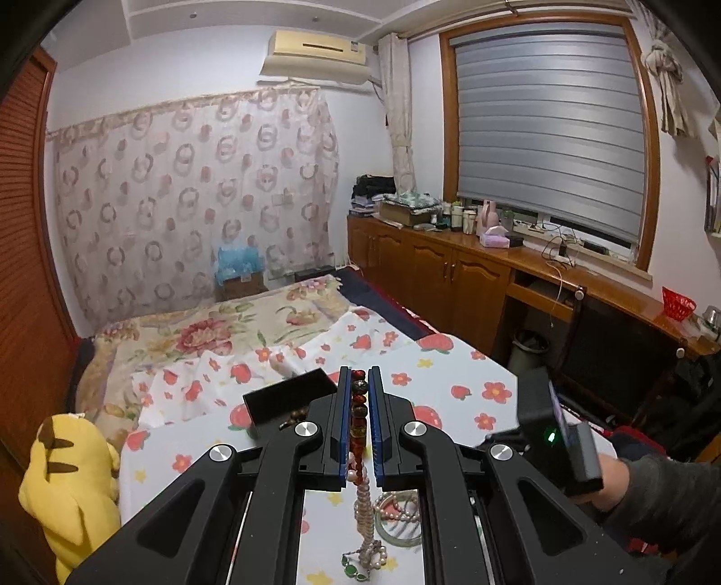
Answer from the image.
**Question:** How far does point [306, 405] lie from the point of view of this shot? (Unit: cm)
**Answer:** roughly 41 cm

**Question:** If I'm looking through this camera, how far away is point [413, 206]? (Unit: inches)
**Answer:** roughly 67 in

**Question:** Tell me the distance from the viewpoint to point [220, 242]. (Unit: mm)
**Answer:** roughly 1870 mm

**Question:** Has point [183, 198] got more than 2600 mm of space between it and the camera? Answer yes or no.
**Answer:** no

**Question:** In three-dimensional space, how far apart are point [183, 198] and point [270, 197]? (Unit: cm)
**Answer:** roughly 68 cm

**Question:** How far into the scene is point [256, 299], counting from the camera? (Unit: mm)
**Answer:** roughly 1364 mm

